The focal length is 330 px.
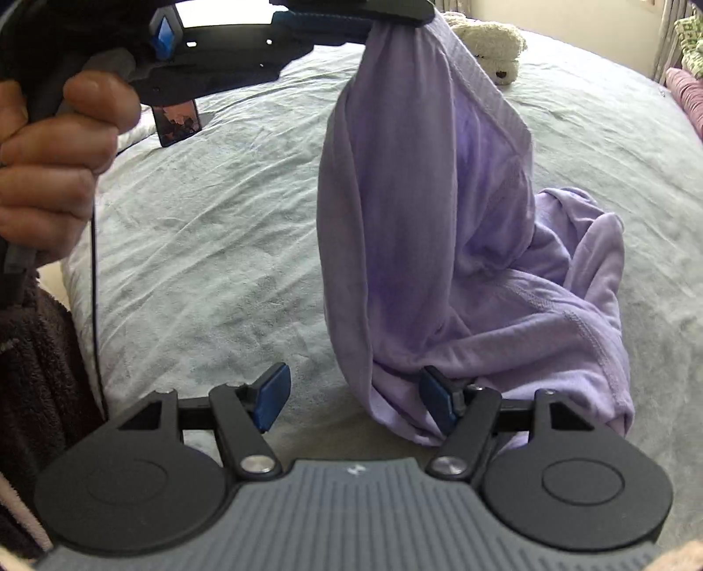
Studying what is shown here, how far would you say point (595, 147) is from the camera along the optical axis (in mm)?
310

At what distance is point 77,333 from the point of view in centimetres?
22.1

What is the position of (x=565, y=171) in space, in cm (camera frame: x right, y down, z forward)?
(22.6, -12.8, 27.8)

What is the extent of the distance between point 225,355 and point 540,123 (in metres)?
0.449

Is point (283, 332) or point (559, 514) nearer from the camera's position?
point (559, 514)

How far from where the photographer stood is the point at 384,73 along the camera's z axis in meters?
0.108

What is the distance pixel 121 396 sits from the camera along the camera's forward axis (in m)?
0.179

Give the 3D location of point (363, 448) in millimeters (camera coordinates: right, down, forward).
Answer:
(5, 80, 154)

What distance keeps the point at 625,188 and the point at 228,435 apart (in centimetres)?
41.4

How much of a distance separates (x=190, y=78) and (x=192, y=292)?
15.5 cm

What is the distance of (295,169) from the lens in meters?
0.304

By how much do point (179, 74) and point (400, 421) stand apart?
7.75 inches

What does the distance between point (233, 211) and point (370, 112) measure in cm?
19.8

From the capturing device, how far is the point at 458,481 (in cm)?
5.2

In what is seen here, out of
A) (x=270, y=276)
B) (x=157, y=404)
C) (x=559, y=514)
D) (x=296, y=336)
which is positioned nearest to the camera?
(x=559, y=514)

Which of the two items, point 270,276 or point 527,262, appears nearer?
point 527,262

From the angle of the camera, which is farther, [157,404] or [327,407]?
[327,407]

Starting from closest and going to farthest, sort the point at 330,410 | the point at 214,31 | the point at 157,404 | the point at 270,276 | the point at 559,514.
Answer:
the point at 559,514, the point at 157,404, the point at 214,31, the point at 330,410, the point at 270,276

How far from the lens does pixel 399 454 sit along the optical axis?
0.471 feet

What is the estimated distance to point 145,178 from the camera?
35.3cm

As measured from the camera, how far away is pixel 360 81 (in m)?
0.111

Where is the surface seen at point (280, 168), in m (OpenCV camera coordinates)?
(-0.074, -0.126, 0.310)
